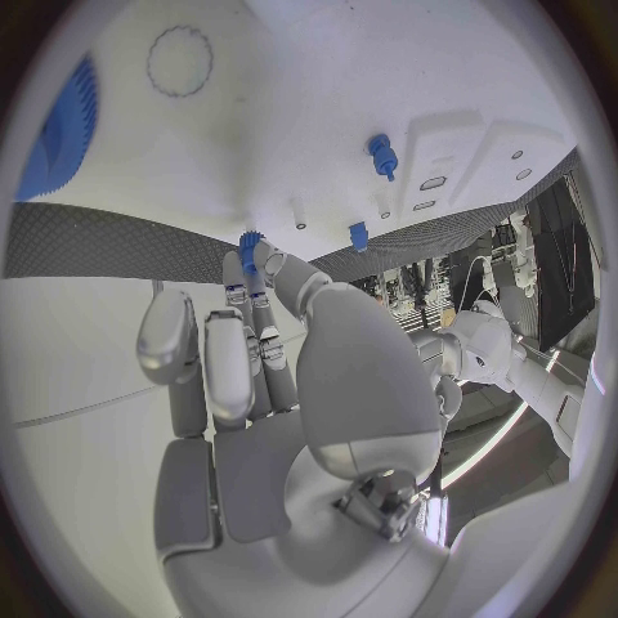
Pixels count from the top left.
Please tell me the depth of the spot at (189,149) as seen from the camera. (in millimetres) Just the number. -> 62
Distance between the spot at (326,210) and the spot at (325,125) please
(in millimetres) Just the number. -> 84
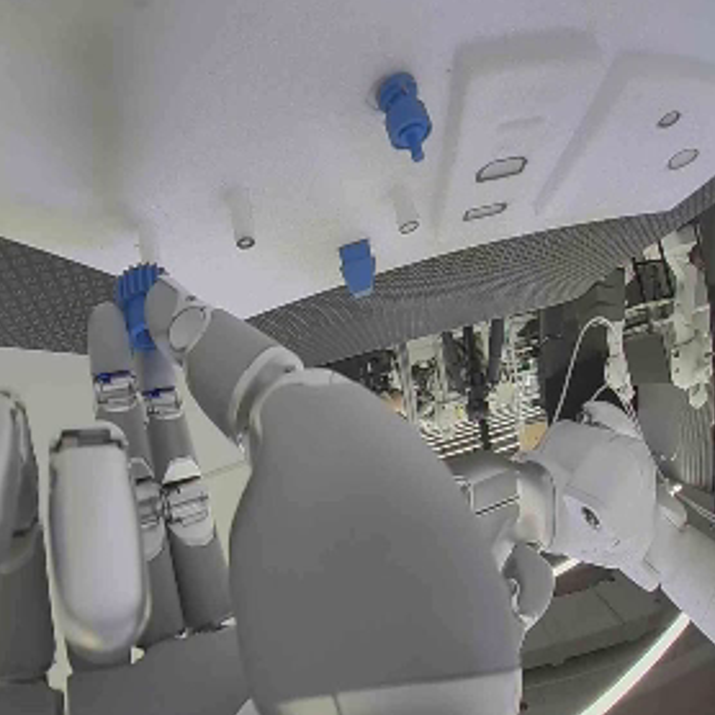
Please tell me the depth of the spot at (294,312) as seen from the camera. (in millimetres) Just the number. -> 341
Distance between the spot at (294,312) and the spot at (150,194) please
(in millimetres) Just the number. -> 227
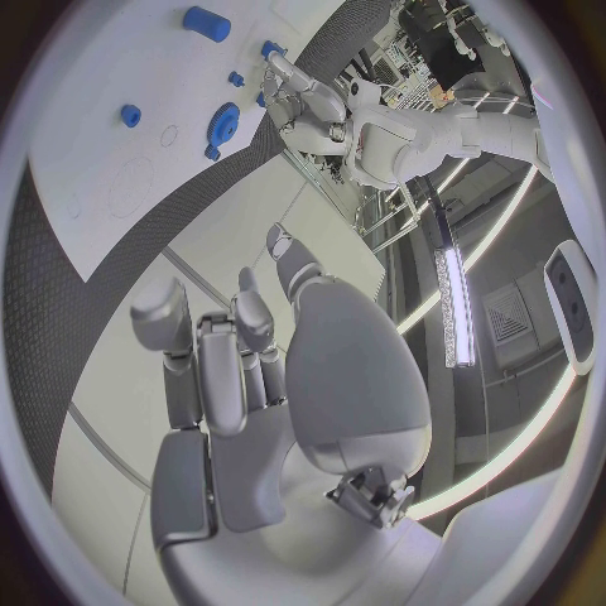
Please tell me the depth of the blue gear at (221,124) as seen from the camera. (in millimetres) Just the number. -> 193
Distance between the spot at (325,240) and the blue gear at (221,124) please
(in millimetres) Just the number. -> 1252
